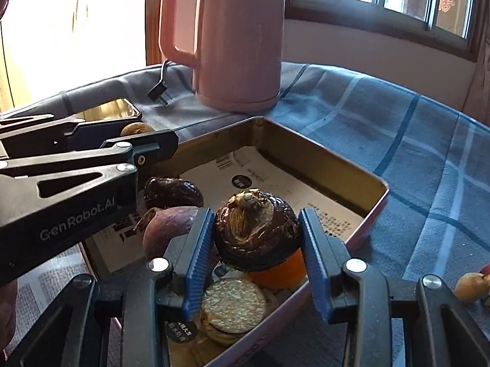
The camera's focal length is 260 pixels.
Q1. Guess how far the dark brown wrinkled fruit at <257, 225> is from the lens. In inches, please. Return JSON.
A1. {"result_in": 4.1}

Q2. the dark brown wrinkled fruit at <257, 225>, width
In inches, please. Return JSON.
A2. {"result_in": 1.4}

